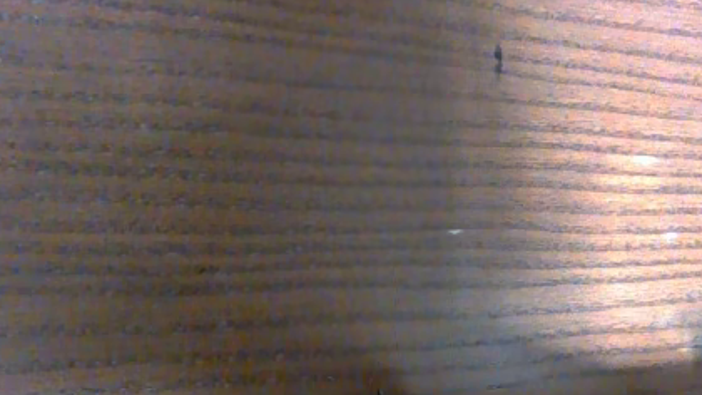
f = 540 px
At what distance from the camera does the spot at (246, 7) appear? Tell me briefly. The spot at (246, 7) is at a depth of 0.086 m.
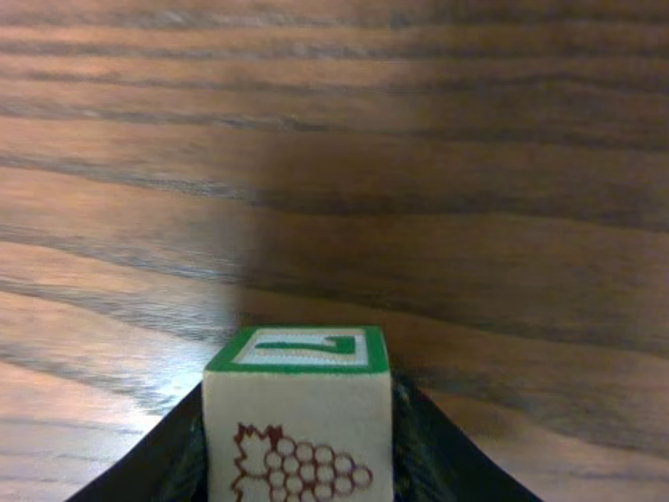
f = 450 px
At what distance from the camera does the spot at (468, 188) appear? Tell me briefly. The spot at (468, 188) is at a depth of 0.095 m.
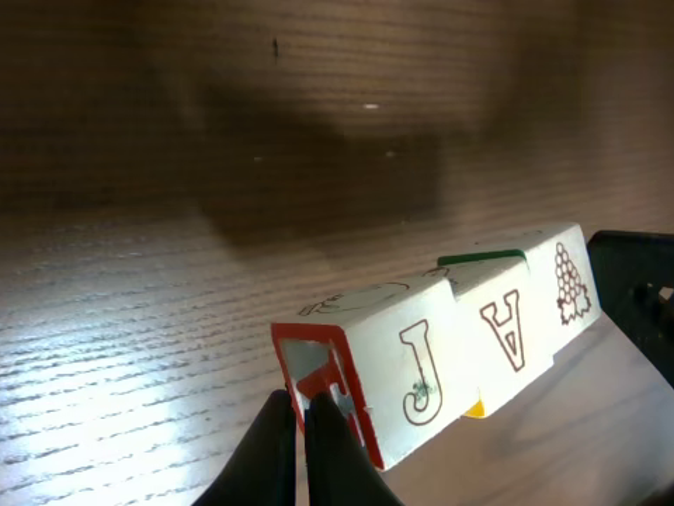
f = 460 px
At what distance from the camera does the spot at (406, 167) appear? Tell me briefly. The spot at (406, 167) is at a depth of 0.167 m.
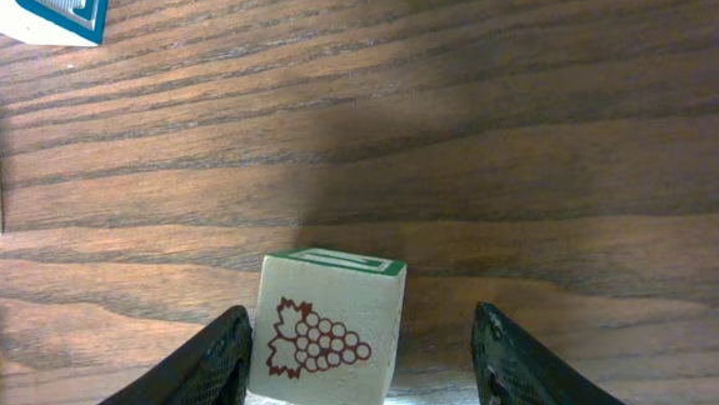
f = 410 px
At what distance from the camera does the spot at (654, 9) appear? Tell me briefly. The spot at (654, 9) is at a depth of 0.104 m.
